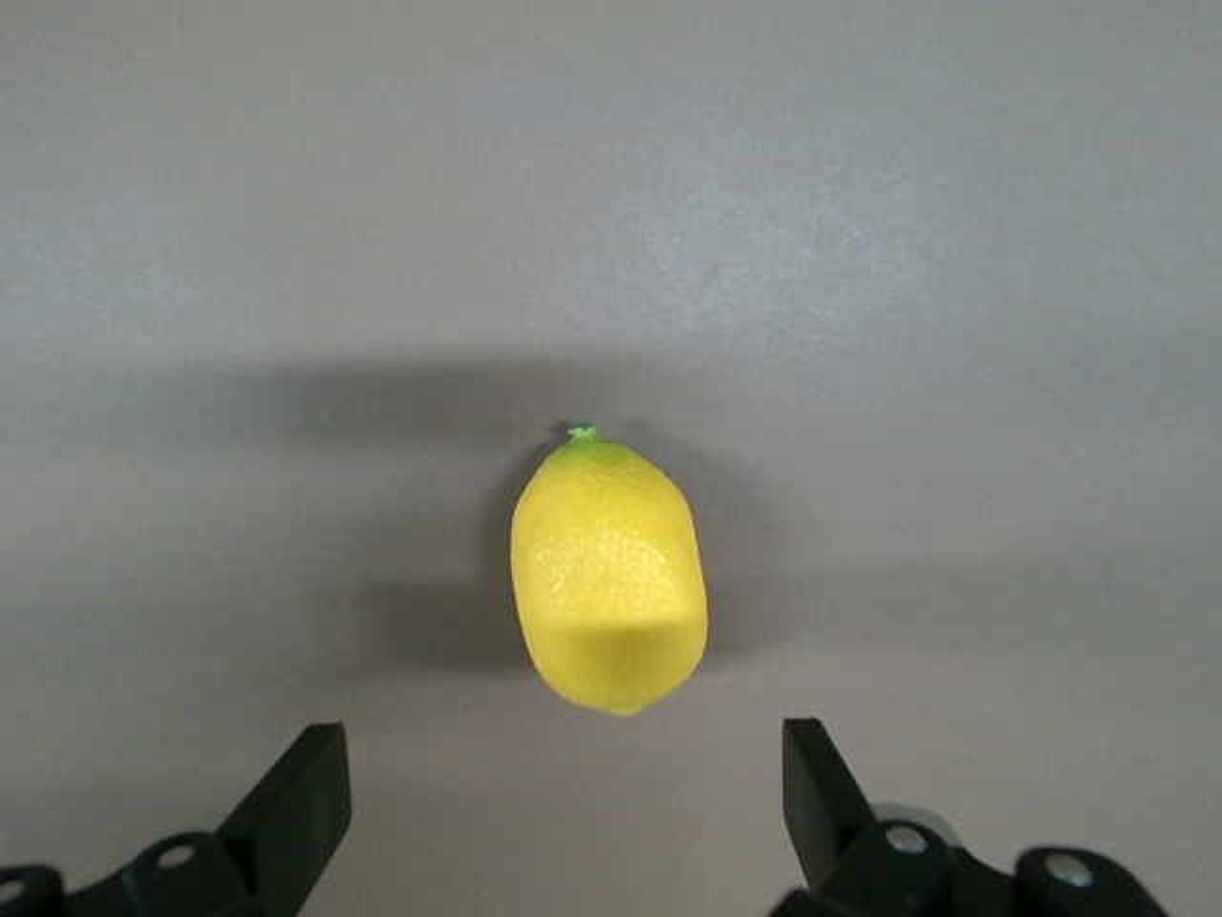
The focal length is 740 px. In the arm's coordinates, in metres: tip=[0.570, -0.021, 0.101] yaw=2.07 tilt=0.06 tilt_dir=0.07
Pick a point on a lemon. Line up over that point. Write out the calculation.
Lemon: pixel (608, 583)
Spot straight below the gripper: (580, 643)
Gap right in the picture ≈ 0.007 m
Gap up in the picture ≈ 0.018 m
Picture right, in the arm's axes = (cos(yaw), sin(yaw)) = (cos(2.07), sin(2.07)) = (-0.479, 0.878)
Picture up, in the arm's axes = (-sin(yaw), cos(yaw)) = (-0.878, -0.479)
Move = gap right · picture right + gap up · picture up = 0.007 · (-0.479, 0.878) + 0.018 · (-0.878, -0.479) = (-0.019, -0.002) m
New position = tip + move = (0.570, -0.021) + (-0.019, -0.002) = (0.551, -0.023) m
Length of the move = √((-0.019)² + (-0.002)²) = 0.019 m
Already lined up (within 0.02 m)? 0.019 < 0.02, so yes
